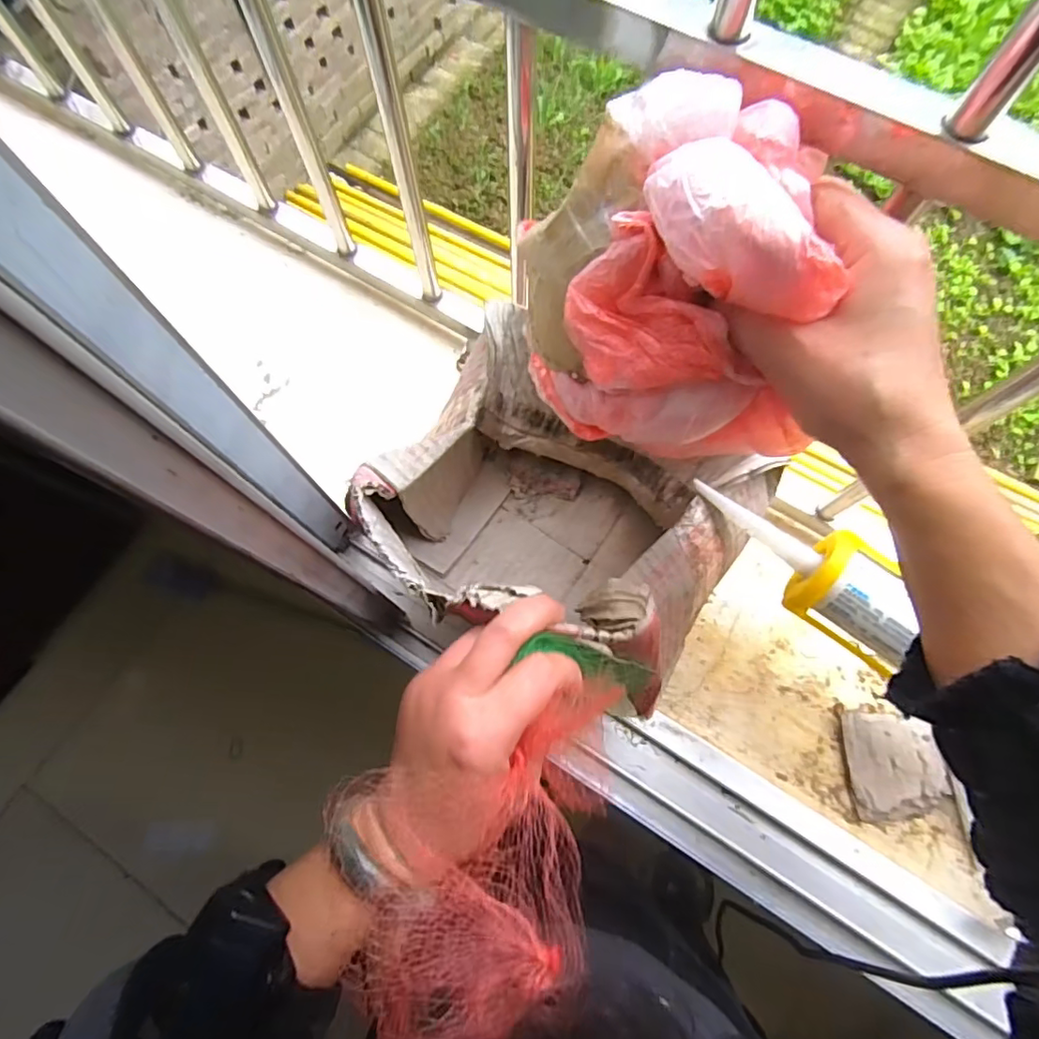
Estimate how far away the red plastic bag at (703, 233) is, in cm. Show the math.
Edges: (684, 70), (684, 459)
Actual size ≈ 17.4 cm
Size in pixels = 459 - 70 = 389 px
Focal length ≈ 580 px
Depth = focal length · actual size / size in pixels = 580 · 17.4 / 389 = 25.9 cm
